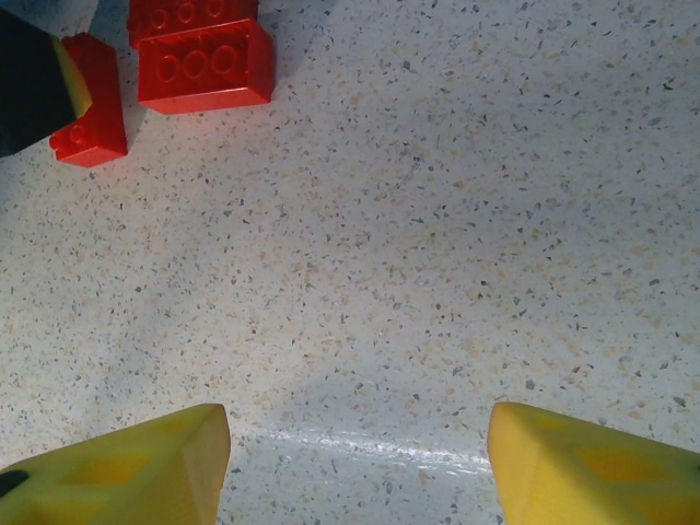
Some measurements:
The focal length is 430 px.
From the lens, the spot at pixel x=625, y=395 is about 16 centimetres away.
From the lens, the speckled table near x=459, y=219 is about 18 centimetres away.
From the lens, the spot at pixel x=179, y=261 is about 23 centimetres away.
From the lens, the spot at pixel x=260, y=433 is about 21 centimetres away.
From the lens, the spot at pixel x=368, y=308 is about 19 centimetres away.
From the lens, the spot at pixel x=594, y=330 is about 16 centimetres away.
